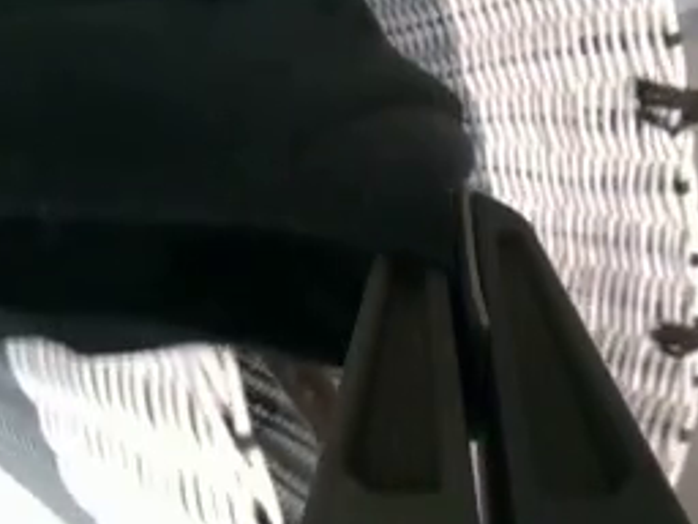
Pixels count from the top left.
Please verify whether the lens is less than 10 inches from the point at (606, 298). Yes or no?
No
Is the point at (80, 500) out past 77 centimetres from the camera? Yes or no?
No
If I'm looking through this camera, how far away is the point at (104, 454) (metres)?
About 0.327 metres
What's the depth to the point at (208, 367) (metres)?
About 0.252 metres
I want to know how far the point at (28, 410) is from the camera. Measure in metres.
About 0.368 metres
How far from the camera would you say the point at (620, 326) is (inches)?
About 20.0 inches
